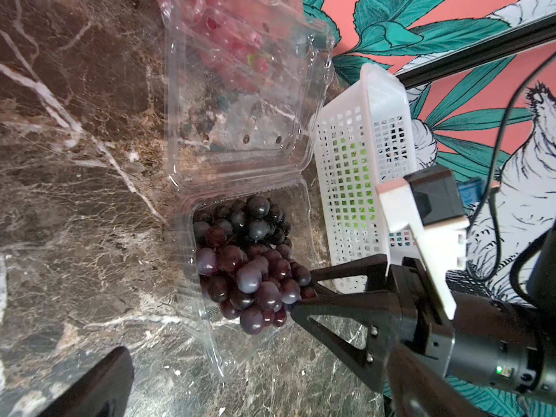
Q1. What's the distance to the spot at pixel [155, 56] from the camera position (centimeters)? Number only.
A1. 22.1

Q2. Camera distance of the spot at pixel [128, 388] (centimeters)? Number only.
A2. 9.1

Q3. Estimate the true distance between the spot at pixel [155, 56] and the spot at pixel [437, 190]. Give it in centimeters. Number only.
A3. 23.9

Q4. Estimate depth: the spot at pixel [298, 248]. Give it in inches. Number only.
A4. 15.0

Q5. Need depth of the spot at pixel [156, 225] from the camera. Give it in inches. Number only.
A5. 8.3

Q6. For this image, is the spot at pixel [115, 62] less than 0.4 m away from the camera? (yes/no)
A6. yes

